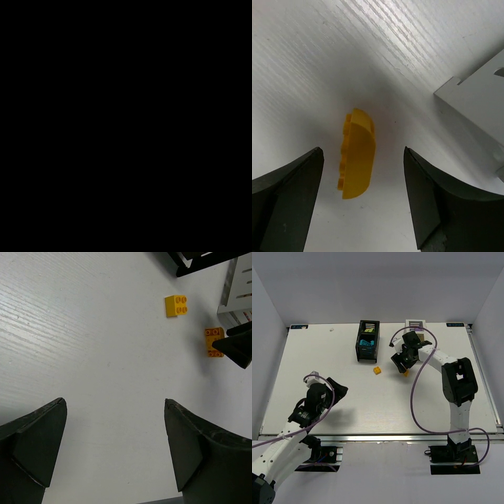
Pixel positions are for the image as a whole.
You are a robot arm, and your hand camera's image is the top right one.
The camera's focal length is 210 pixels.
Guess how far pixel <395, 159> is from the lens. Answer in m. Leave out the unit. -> 0.180
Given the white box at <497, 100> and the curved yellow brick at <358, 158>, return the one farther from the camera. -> curved yellow brick
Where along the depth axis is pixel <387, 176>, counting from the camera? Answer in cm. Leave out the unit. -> 18.7
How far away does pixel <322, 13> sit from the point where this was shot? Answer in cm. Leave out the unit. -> 13.6
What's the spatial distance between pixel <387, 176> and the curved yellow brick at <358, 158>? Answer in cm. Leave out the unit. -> 5.6
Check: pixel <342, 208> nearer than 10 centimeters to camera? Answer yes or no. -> No.
